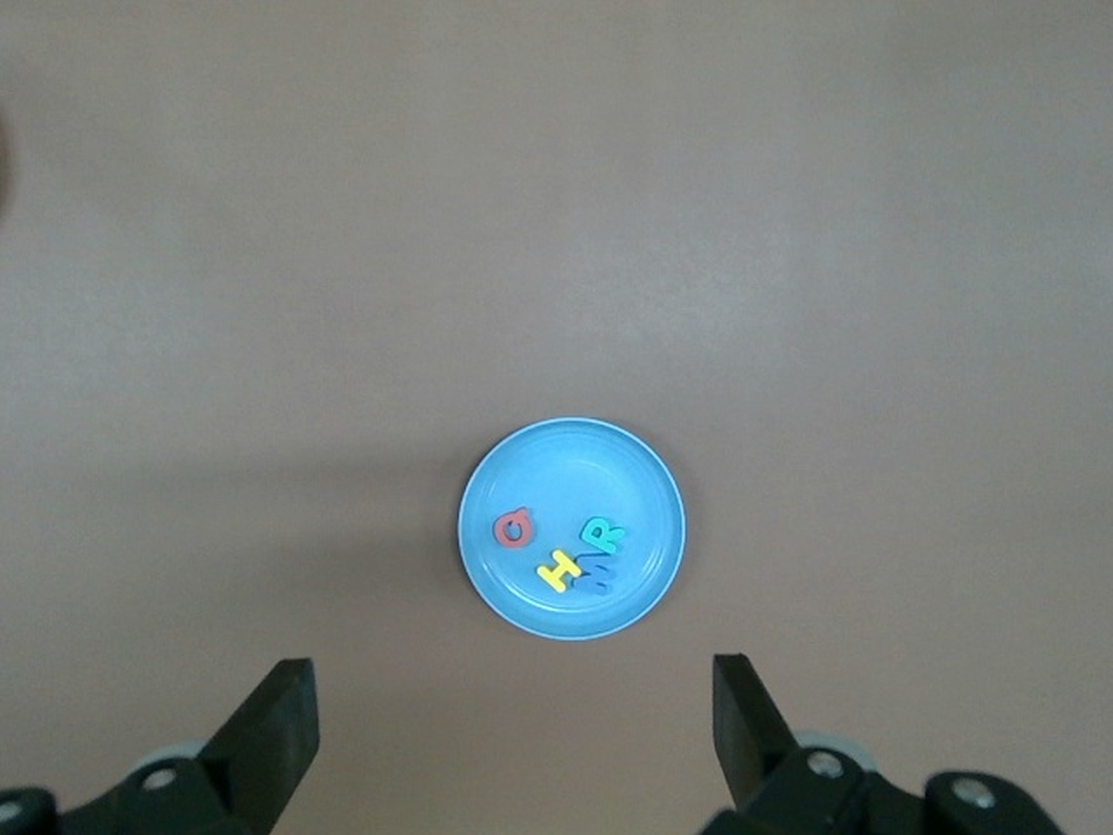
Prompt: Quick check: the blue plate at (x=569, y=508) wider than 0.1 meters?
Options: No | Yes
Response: Yes

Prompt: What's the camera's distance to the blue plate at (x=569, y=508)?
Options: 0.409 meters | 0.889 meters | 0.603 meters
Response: 0.603 meters

